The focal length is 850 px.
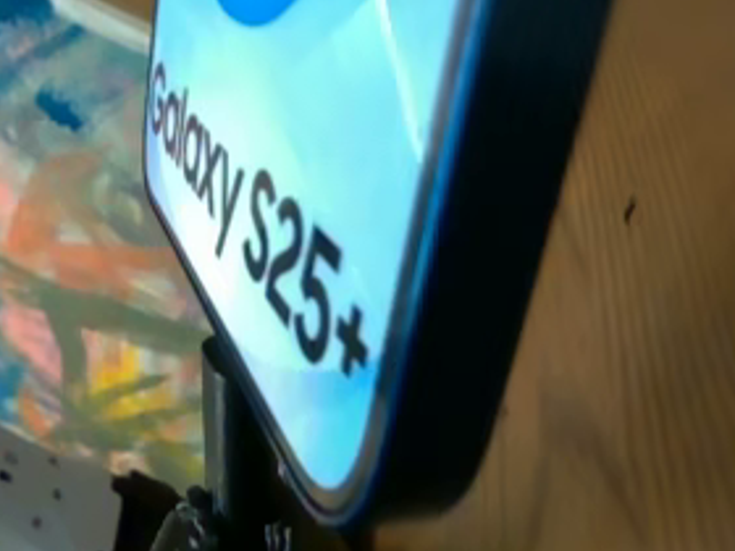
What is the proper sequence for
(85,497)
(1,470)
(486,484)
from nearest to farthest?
(1,470) < (85,497) < (486,484)

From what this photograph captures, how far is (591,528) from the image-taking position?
0.38m

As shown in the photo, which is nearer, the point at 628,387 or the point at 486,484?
the point at 628,387

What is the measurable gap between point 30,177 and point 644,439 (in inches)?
33.12

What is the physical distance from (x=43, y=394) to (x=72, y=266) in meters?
0.32

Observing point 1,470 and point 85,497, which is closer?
point 1,470

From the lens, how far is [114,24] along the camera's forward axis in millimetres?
849

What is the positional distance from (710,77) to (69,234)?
0.85 m

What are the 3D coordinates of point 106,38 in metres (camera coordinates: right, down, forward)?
(-0.276, -0.252, 0.866)

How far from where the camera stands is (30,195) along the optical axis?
1026 mm

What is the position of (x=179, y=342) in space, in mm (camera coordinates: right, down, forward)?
(-277, 99, 1232)

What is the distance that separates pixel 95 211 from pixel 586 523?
811 mm

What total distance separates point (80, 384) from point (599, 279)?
105.1 centimetres

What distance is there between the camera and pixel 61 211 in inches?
41.13

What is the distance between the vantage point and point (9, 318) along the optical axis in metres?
1.20

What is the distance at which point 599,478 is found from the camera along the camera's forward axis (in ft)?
1.28

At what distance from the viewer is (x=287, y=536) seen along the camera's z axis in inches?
3.12

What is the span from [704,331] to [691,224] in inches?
2.19

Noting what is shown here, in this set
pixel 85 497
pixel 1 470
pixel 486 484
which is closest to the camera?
pixel 1 470

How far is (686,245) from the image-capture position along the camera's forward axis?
404 mm

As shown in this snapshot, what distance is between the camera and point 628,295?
423 mm

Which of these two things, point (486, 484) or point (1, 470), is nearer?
point (1, 470)

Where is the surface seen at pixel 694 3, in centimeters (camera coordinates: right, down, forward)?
(16.6, -14.1, 46.9)
